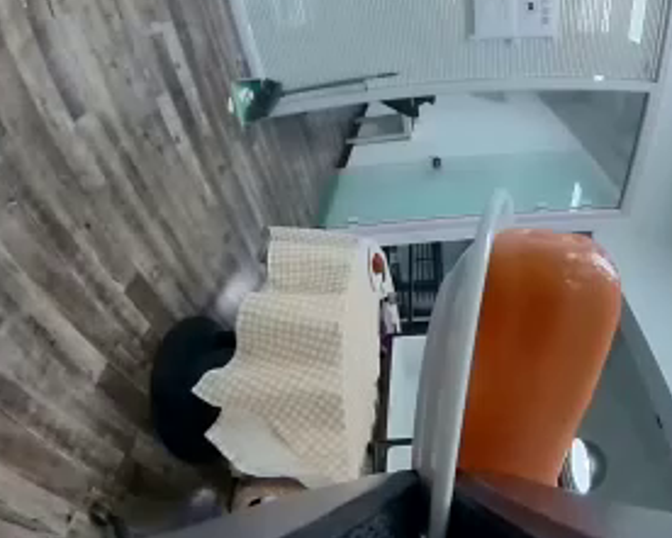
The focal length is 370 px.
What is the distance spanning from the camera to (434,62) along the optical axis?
1.64 meters

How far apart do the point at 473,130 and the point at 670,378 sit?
8.781 feet

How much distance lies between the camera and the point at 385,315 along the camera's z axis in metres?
1.13

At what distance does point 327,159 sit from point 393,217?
3.391 ft

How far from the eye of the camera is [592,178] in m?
2.13

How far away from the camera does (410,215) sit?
2.35 meters

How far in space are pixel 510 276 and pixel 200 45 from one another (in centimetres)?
174.7

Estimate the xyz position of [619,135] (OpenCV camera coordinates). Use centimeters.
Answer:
(174.4, -90.3, 182.4)

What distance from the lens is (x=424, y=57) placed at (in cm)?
163.6

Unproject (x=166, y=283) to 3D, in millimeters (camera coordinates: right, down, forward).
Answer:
(-554, 43, 1210)

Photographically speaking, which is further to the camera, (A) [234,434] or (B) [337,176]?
(B) [337,176]

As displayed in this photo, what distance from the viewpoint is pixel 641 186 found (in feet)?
5.67

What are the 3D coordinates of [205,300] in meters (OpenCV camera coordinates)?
(-0.491, 0.115, 1.405)

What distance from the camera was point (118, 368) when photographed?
967mm

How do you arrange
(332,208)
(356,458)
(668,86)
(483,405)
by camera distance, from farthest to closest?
1. (332,208)
2. (668,86)
3. (356,458)
4. (483,405)

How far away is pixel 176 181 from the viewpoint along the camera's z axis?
130.3 centimetres

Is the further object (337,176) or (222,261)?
(337,176)

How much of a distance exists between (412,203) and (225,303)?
1449 millimetres

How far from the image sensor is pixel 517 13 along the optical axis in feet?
4.56

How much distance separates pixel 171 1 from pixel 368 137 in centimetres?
254.9

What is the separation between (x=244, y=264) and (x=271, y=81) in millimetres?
932

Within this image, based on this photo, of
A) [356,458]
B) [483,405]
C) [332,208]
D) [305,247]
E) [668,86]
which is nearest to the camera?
[483,405]

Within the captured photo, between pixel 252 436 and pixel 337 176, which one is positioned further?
pixel 337 176
